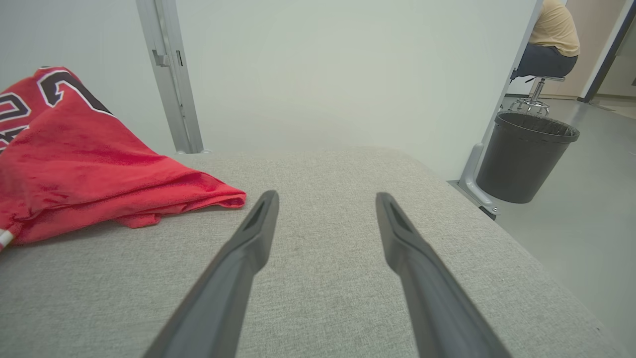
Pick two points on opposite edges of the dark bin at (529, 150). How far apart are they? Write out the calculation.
True size: about 36.3 cm
Edges: (514, 202), (540, 116)
Size in the image = sqrt((540 - 514)^2 + (202 - 116)^2) = 90 px
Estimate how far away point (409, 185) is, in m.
0.37
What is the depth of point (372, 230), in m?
0.27
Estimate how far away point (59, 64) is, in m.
0.53
